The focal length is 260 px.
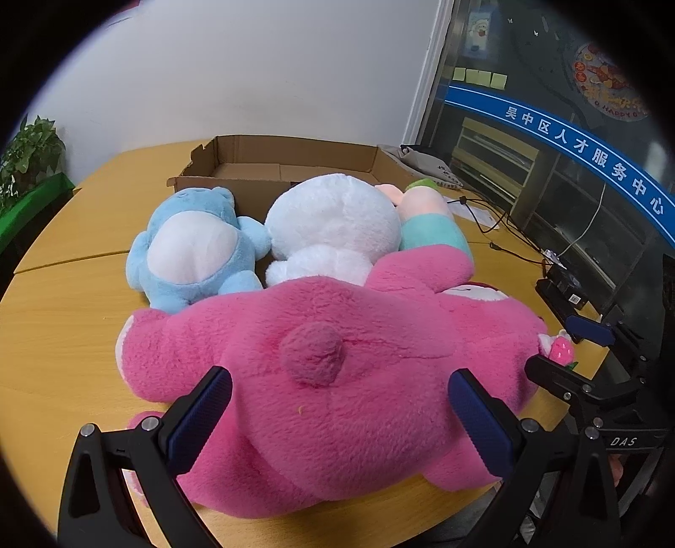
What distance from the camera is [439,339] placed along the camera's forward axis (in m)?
0.147

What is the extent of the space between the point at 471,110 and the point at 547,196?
51.1 cm

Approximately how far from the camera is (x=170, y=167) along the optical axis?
551mm

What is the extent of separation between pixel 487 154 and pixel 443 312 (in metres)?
0.995

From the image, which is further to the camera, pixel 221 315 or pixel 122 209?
pixel 122 209

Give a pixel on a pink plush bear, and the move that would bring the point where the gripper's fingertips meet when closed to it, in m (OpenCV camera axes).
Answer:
[329, 379], offset (-0.004, 0.002, -0.026)

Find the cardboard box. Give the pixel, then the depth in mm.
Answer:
(236, 160), 570 mm

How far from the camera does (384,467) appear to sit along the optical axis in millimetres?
98

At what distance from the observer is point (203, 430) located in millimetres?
77

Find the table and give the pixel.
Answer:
(63, 337)

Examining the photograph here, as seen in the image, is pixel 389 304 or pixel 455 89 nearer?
pixel 389 304

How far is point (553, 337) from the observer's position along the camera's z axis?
154 mm

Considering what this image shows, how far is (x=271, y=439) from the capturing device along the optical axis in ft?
0.322

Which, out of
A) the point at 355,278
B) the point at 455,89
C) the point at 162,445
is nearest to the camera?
the point at 162,445

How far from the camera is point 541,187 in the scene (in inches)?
24.56

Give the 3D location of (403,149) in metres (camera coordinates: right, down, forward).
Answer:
(0.271, -0.599, 0.955)

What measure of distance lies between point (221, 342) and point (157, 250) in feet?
0.447

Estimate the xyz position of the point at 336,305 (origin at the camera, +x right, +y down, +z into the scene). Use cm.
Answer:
(-0.1, 0.7, 13.0)

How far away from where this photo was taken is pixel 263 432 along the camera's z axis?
0.327 ft

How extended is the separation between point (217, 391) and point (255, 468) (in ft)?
0.171
